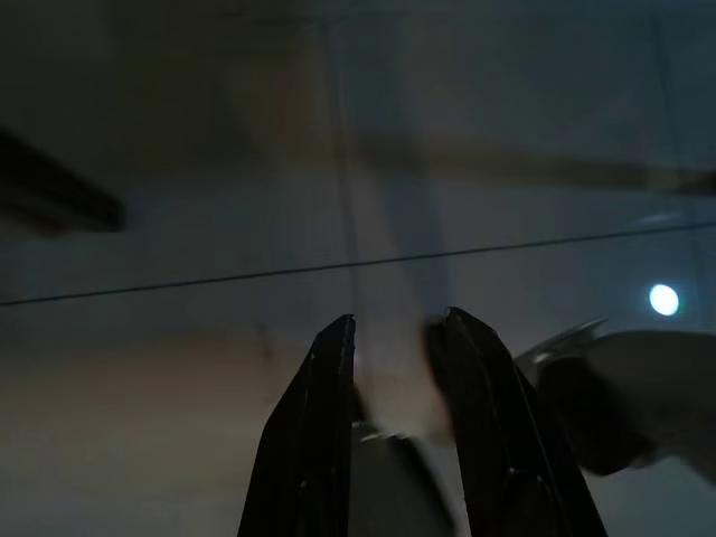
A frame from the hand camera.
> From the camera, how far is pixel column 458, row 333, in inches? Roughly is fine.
~4 inches
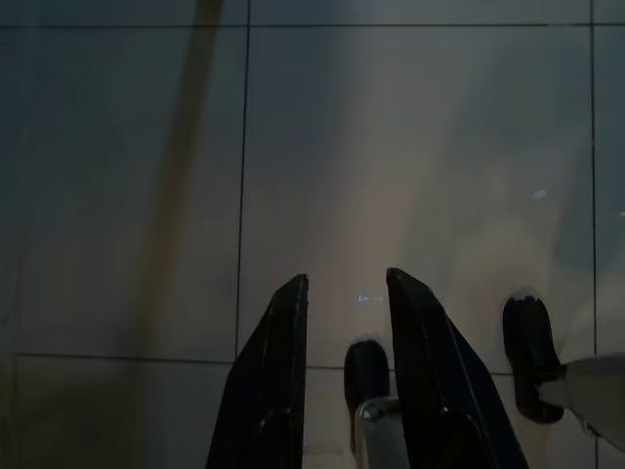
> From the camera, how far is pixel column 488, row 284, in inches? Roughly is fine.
~25 inches
